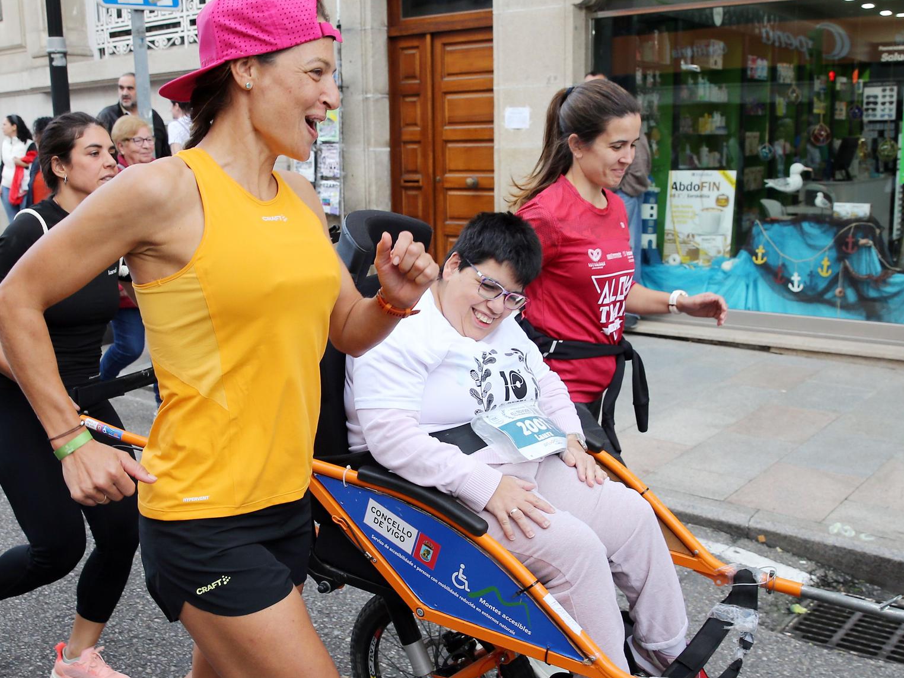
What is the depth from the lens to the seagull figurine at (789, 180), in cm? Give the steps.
Opposite edges: (775, 189), (811, 168)
Actual size across the view: about 32.3 cm
Size in the image = sqrt((811 - 775)^2 + (189 - 168)^2) = 42 px
Focal length: about 1110 px
Depth = focal length * actual size / size in the image = 1110 * 32.3 / 42 = 853.6 cm
